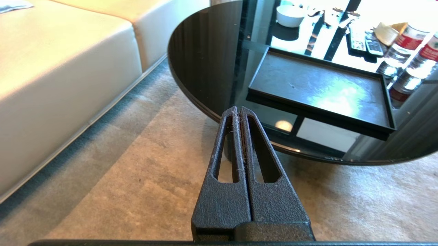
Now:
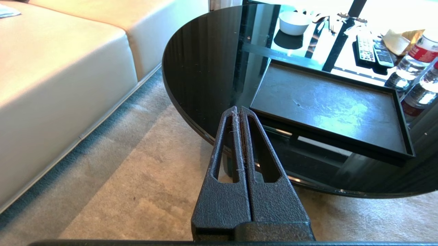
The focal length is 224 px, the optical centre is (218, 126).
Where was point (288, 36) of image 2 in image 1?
[285, 28]
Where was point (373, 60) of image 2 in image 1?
[364, 49]
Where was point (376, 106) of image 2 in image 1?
[364, 89]
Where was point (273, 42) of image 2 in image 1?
[272, 34]
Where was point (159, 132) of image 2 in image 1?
[163, 120]
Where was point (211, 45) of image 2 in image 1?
[213, 35]
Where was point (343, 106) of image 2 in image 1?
[334, 88]
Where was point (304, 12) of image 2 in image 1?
[301, 6]
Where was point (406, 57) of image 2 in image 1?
[393, 46]
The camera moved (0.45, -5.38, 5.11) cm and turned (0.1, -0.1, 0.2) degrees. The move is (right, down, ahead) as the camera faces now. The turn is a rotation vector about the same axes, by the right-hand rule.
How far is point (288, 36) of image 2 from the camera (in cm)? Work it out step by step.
Match in image 1: (285, 28)
Lens distortion: small
Corrected for the turn = (285, 28) rotated by (-0.1, 0.1, -0.2) degrees = (285, 28)
Parallax in y = 28 − 36 = -8 px, too small to triangulate
Estimated depth ≈ 83.9 cm
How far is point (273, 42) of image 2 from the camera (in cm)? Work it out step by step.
Match in image 1: (272, 34)
Lens distortion: small
Corrected for the turn = (272, 34) rotated by (-0.1, 0.1, -0.2) degrees = (272, 34)
Parallax in y = 34 − 42 = -8 px, too small to triangulate
Estimated depth ≈ 79.3 cm
